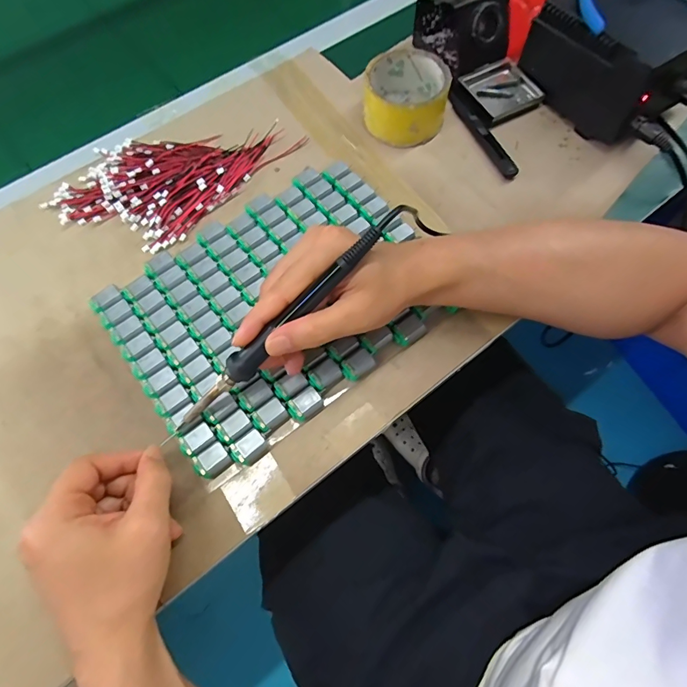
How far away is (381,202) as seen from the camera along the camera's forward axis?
15.92 inches

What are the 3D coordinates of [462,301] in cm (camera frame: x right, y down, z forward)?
(9.4, -3.4, 33.6)

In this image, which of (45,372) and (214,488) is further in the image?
(45,372)

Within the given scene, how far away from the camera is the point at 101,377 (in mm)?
359

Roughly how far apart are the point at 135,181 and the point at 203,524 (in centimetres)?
32.7

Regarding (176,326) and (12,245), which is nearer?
(176,326)

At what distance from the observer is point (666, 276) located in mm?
316

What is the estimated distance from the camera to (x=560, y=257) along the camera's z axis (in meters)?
0.319

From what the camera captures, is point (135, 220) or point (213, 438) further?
point (135, 220)

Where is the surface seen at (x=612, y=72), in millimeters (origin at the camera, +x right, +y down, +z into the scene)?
(247, -249, 388)

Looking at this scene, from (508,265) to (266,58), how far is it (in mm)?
398

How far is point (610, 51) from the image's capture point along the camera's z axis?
0.378 meters

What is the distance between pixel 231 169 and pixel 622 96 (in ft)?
1.254

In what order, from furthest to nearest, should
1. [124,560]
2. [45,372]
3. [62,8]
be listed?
1. [62,8]
2. [45,372]
3. [124,560]

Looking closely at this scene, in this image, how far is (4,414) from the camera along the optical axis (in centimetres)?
34.6

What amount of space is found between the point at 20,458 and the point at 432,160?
0.462 meters

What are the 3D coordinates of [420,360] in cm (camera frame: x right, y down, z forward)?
(6.6, 1.5, 36.3)

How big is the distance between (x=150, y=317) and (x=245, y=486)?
0.164m

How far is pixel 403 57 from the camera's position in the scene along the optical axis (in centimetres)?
43.7

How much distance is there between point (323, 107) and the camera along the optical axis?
0.466m

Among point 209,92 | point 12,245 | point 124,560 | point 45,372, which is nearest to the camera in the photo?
point 124,560

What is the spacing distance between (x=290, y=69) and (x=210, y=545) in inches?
19.63

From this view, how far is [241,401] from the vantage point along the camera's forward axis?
0.335 m
